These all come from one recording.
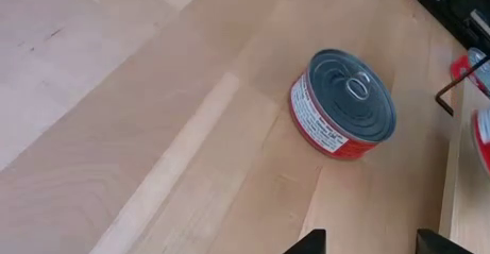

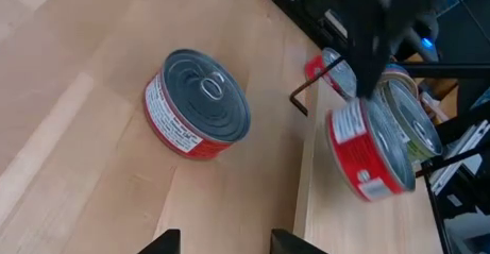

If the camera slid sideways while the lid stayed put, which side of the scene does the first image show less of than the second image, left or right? right
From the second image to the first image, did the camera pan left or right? left
